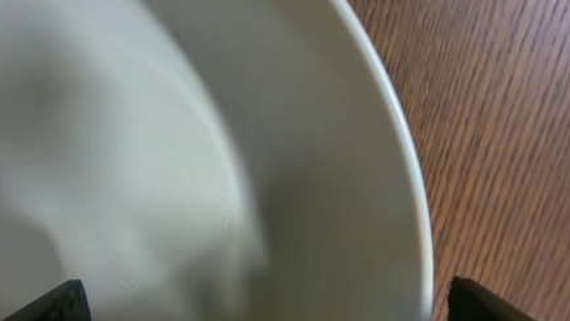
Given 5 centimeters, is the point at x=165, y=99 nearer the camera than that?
no
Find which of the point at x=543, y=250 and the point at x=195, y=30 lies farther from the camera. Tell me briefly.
It would be the point at x=543, y=250.
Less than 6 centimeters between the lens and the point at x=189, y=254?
no
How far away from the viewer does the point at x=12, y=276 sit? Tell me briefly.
That's 12.8 centimeters.
